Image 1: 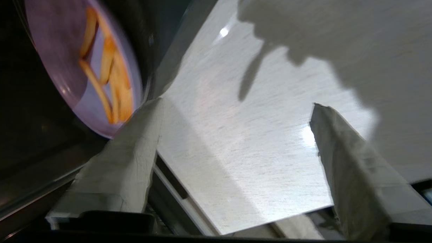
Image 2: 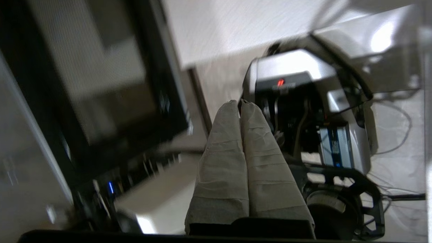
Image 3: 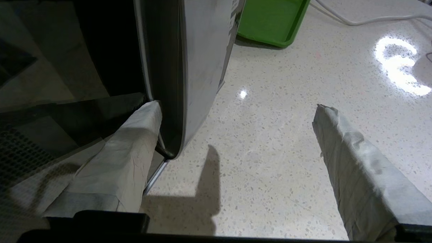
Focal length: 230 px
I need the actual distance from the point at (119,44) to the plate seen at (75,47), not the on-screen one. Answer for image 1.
102 mm
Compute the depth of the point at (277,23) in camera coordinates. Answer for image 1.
212 mm
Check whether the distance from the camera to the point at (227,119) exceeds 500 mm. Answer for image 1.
nope
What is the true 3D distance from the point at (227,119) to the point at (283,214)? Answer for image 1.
157 mm
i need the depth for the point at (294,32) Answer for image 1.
207 mm
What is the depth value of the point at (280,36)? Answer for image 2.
343 mm
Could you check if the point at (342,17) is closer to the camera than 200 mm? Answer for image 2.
nope
